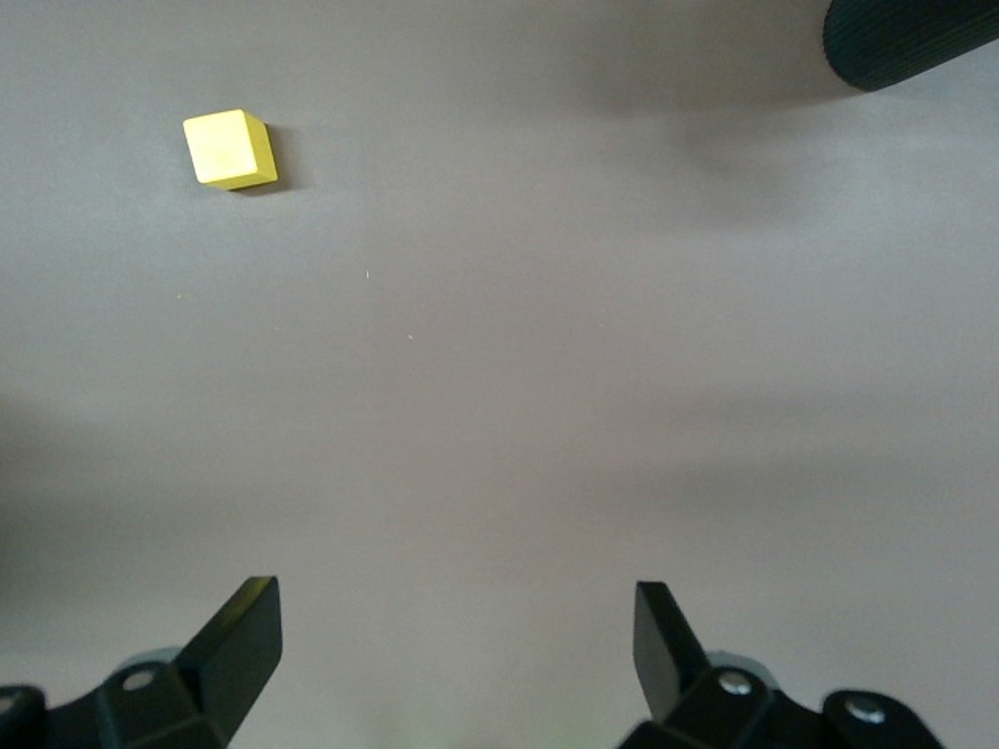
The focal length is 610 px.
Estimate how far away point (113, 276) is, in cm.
54.2
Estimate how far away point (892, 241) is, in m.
0.544
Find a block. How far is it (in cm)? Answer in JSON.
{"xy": [227, 141], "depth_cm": 47.2}
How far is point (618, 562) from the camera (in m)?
0.604
